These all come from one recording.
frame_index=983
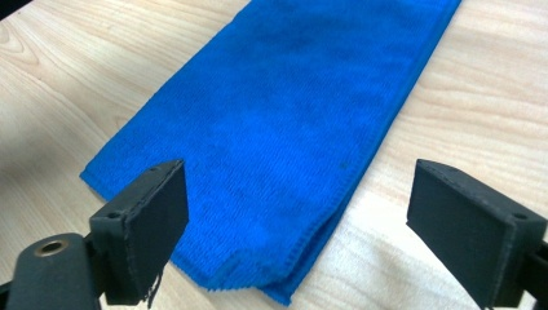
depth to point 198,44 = 0.238 m
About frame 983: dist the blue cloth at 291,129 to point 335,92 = 0.038 m
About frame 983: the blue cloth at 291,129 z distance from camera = 0.165 m
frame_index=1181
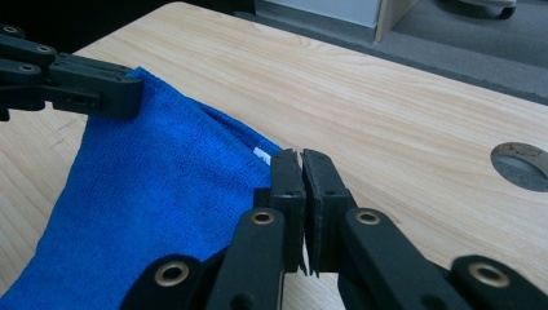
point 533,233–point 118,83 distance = 0.277 m
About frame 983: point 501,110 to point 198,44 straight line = 0.219 m
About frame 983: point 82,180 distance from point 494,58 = 0.275 m
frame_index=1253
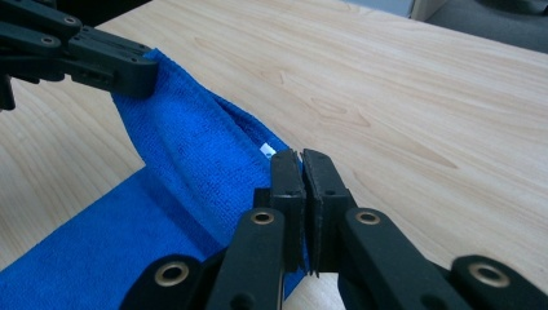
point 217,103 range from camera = 0.141 m
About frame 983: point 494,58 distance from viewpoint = 0.173 m
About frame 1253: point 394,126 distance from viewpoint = 0.239 m
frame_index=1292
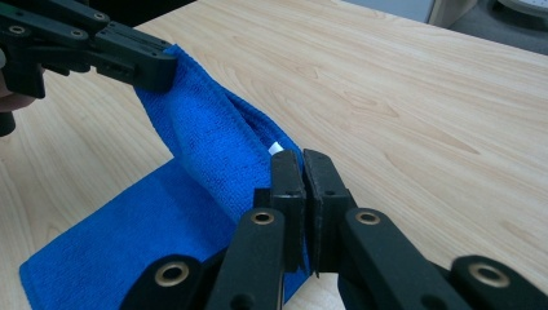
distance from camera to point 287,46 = 0.367 m
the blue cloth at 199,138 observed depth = 0.142 m
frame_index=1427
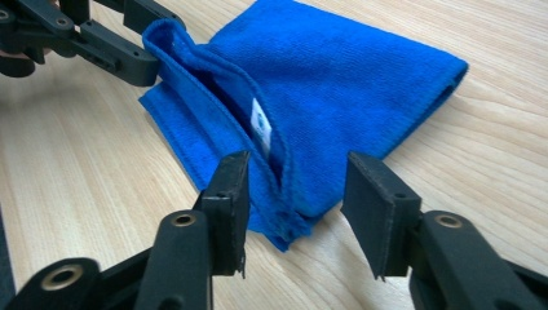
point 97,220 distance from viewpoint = 0.162 m
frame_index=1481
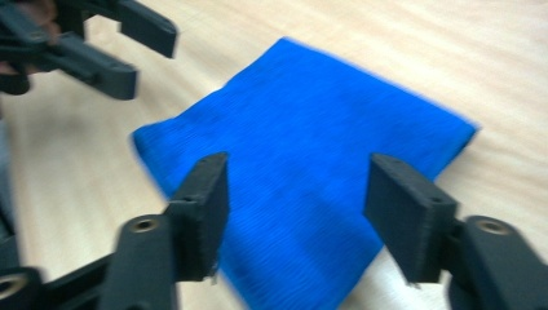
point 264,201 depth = 0.154 m
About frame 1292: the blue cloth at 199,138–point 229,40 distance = 0.294 m
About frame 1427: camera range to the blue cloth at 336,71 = 0.157 m
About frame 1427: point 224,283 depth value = 0.130 m
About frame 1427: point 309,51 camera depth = 0.161 m
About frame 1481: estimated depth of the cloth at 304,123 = 0.179 m
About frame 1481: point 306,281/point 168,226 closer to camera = point 168,226
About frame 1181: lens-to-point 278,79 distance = 0.327 m
